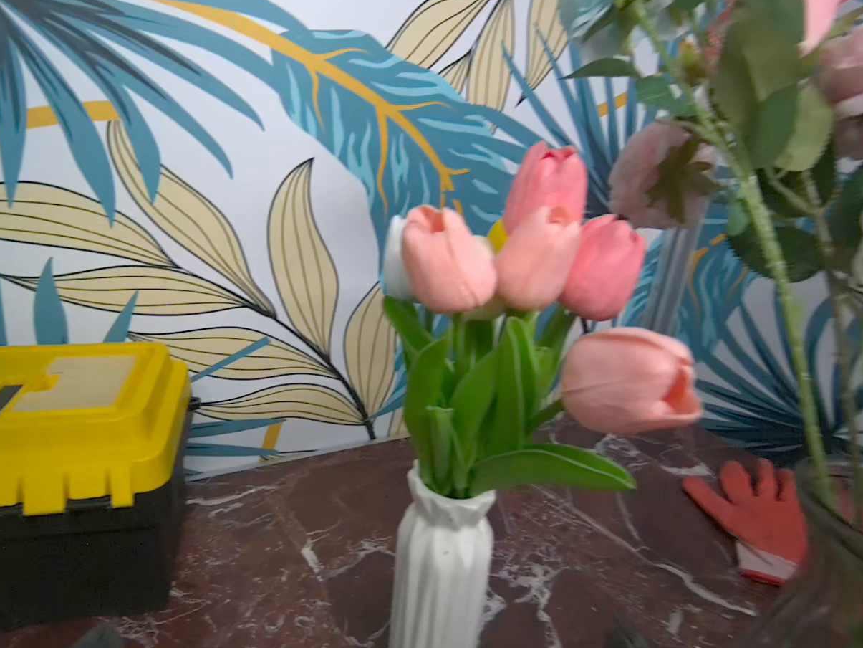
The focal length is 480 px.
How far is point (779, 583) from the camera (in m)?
0.467
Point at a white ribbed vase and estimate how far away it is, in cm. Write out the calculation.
Location: (444, 546)
Edge pixels: (393, 593), (485, 604)
Size in the image = sqrt((485 - 393)**2 + (604 - 593)**2) = 93 px
Physical size ~ 5.7 cm
Distance = focal length * physical size / size in the image = 480 * 5.7 / 93 = 29.4 cm
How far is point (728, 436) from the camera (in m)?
0.774
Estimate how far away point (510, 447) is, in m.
0.232
